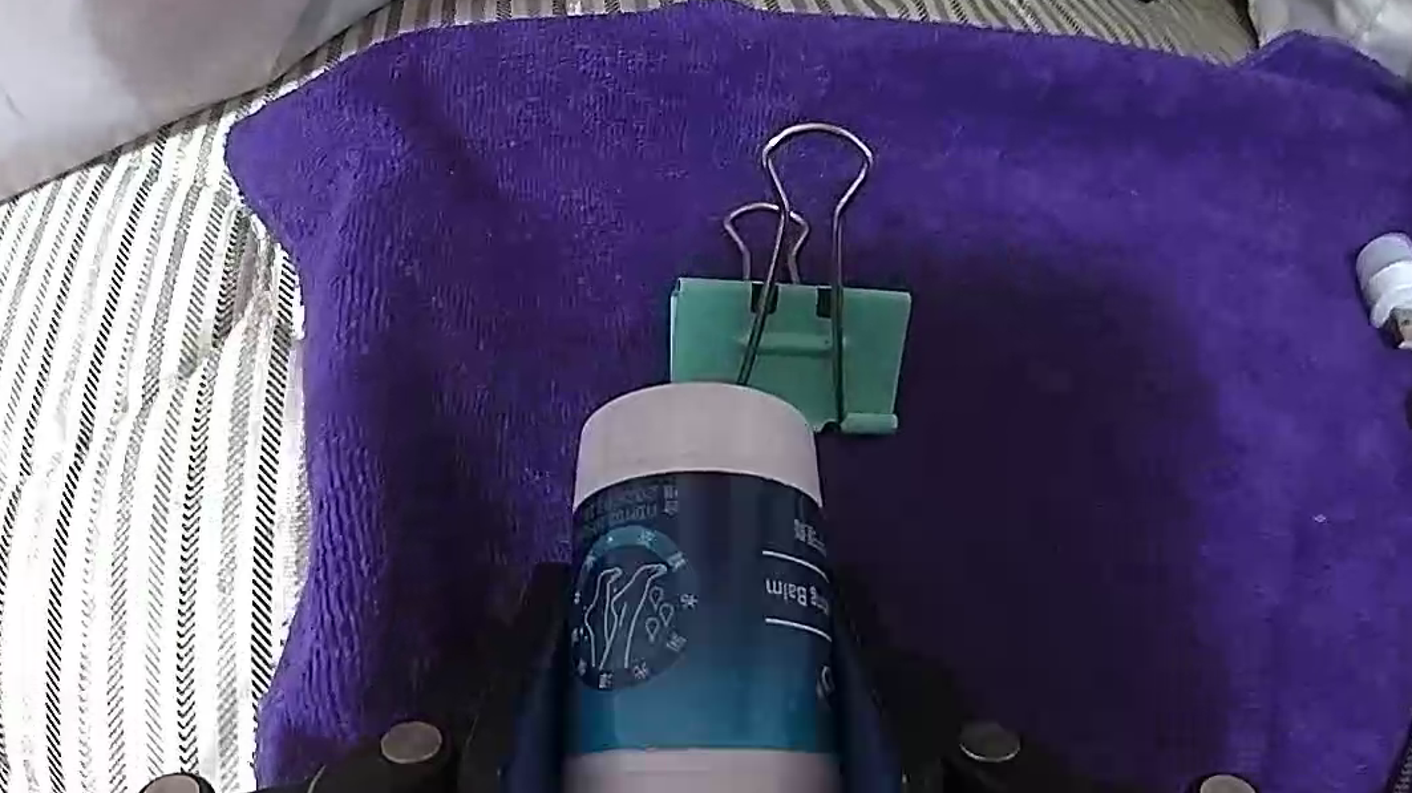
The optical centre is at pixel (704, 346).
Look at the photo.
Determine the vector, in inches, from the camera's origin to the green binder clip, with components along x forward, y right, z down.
(5.5, 0.9, -0.2)
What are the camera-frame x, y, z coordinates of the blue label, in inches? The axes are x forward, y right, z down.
(3.6, 0.0, 1.0)
